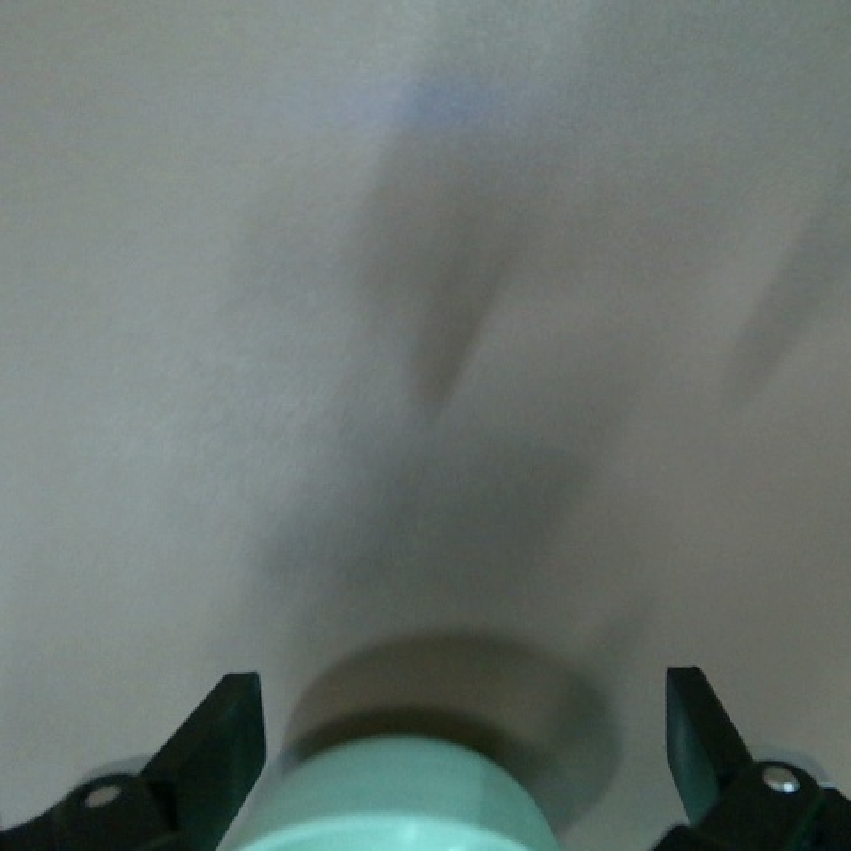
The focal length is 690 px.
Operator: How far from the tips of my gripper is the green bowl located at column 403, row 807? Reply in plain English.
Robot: Distance from the claw tips to the green bowl located at column 403, row 807 is estimated at 9.0 centimeters.
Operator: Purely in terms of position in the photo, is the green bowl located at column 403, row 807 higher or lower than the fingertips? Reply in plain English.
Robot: In the photo, the green bowl located at column 403, row 807 appears lower than the fingertips.
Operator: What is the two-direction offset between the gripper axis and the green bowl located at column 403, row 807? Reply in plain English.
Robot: To line the gripper up with the green bowl located at column 403, row 807 in its own frame, it should move 2.5 centimeters to the left and 7.0 centimeters down.
